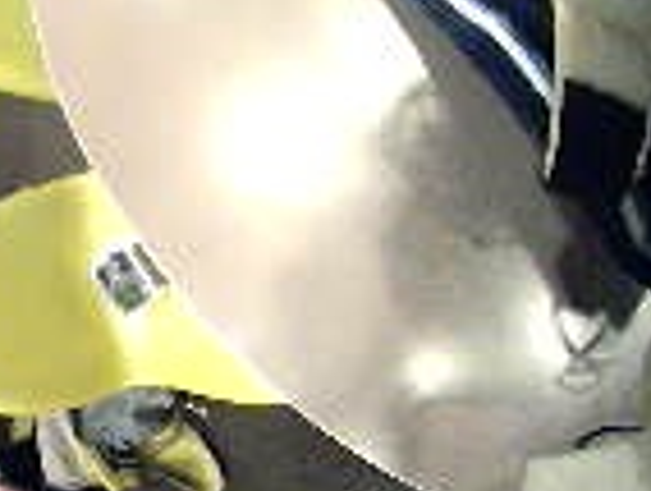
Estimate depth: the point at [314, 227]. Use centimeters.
16.2 centimeters or so.
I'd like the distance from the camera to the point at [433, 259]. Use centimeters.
15.2 centimeters, roughly.
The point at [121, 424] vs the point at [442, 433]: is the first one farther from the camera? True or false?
true
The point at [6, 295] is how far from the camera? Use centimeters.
44.8 centimeters.
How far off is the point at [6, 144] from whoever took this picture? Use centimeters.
Close to 127.9 centimeters.
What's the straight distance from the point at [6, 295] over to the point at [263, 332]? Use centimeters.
I get 61.0 centimeters.
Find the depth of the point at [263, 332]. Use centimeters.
It's about 18.3 centimeters away.
